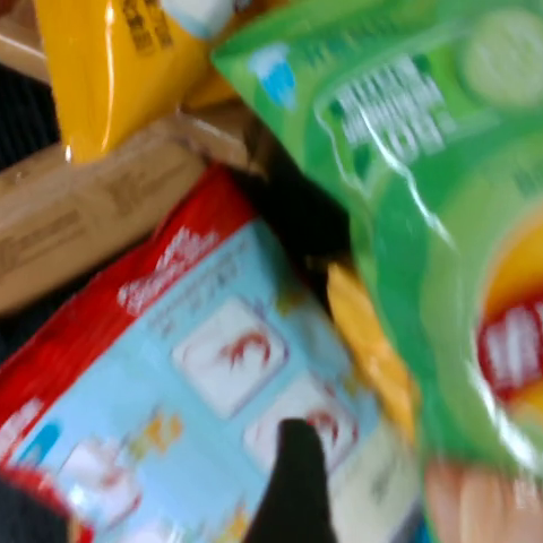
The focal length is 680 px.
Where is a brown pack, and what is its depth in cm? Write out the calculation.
Pixel: (46, 220)
Edges: (34, 155), (93, 267)
Apparent size = sqrt((93 - 34)^2 + (267 - 155)^2) = 127 px
Actual size ≈ 5.5 cm
Distance = focal length * actual size / apparent size = 680 * 5.5 / 127 = 29.4 cm
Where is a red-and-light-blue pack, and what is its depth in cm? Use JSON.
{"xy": [139, 410], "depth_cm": 24.2}
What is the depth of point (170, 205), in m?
0.29
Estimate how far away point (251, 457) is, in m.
0.24
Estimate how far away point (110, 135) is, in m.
0.22
